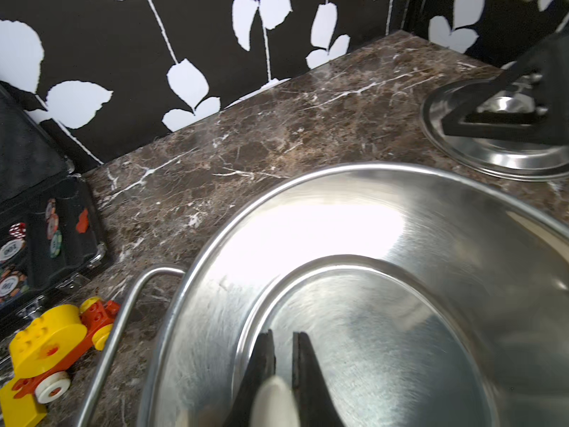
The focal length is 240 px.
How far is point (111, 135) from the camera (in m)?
0.50
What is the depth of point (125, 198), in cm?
43.4
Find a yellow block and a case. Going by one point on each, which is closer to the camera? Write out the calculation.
Yellow block: pixel (41, 344), depth ≈ 24.3 cm
Case: pixel (10, 169), depth ≈ 39.4 cm
Depths: 24.3 < 39.4
Answer: yellow block
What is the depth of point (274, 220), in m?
0.20
